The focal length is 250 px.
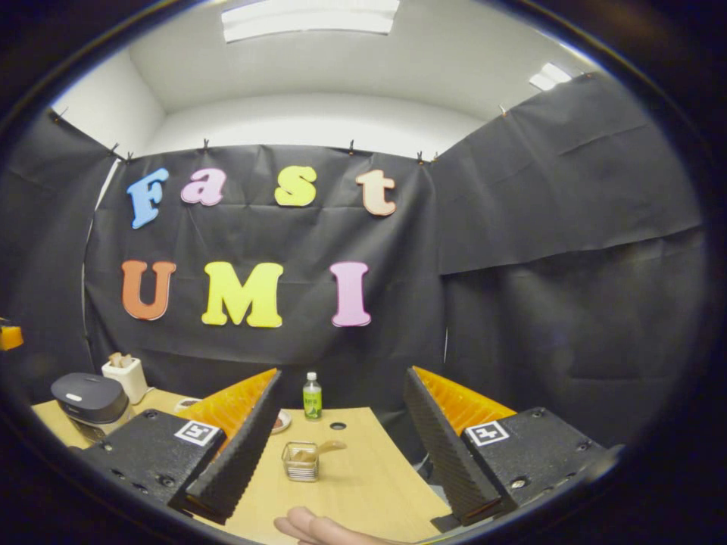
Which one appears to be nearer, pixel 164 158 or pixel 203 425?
pixel 203 425

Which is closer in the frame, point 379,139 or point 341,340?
point 341,340

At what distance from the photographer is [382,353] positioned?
3.387 feet

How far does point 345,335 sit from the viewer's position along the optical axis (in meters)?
1.012

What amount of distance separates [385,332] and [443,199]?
0.825m

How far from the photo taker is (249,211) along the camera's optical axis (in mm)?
1059

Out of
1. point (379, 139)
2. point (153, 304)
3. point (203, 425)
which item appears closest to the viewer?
point (203, 425)

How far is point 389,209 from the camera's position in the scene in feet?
3.938

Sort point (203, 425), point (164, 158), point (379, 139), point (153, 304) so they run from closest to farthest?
1. point (203, 425)
2. point (153, 304)
3. point (164, 158)
4. point (379, 139)

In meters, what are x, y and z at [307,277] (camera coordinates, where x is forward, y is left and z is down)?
(1.053, 0.243, 0.024)

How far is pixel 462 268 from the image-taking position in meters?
0.997

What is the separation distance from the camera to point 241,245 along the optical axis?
1.018m

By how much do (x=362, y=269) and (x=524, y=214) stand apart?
0.727m

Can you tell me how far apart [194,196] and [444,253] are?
1291 mm

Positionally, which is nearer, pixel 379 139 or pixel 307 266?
pixel 307 266

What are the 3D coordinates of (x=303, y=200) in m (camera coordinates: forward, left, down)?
(1.133, 0.290, -0.402)

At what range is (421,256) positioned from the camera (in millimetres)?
1159

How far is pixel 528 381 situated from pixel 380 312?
71.5 cm

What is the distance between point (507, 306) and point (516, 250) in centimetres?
23.3

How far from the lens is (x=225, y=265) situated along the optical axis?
3.195ft

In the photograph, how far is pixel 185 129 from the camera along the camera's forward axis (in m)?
1.209

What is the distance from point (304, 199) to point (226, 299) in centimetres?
65.8

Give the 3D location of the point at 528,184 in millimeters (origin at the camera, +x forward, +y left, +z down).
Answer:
(693, -621, -367)
